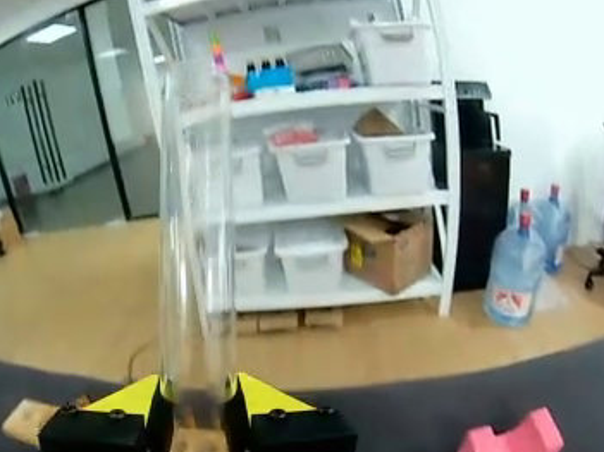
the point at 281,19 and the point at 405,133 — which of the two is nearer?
the point at 405,133

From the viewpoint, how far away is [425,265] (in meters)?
1.61

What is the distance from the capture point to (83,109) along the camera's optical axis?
289.4cm

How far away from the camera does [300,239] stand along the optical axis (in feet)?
5.12

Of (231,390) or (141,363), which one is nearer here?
(231,390)

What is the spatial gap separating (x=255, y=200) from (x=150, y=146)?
213.3 cm

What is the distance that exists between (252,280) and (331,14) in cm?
134.6

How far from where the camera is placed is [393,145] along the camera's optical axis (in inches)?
51.45

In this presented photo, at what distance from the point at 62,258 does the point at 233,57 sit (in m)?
2.25

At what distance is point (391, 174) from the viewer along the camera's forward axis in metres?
1.37

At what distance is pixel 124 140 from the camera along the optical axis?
3.05m

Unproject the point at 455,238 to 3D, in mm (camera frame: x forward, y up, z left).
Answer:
(1480, -43, -670)

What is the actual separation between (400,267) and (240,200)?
0.71m

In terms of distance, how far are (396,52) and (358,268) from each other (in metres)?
0.92

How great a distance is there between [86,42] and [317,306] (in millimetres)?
3064

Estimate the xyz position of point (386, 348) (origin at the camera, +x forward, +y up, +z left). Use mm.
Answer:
(1450, -499, -374)

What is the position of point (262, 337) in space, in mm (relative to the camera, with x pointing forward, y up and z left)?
(1581, -502, 166)

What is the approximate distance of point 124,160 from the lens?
312.6 centimetres

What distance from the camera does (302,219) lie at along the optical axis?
173.1cm

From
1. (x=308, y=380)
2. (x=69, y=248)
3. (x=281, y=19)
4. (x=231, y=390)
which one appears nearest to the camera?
(x=231, y=390)

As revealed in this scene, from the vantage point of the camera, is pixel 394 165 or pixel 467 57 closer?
pixel 394 165

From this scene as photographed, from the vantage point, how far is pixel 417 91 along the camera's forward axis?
1.25 metres

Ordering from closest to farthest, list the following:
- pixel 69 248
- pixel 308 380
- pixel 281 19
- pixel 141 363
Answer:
pixel 308 380 → pixel 141 363 → pixel 281 19 → pixel 69 248
